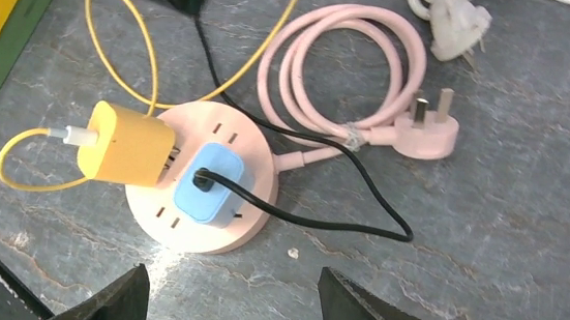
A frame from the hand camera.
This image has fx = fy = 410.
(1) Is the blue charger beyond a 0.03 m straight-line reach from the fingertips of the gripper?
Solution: yes
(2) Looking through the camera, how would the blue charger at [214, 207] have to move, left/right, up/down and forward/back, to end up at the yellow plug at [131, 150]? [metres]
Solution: 0.048 m to the left, then 0.033 m up, then 0.015 m forward
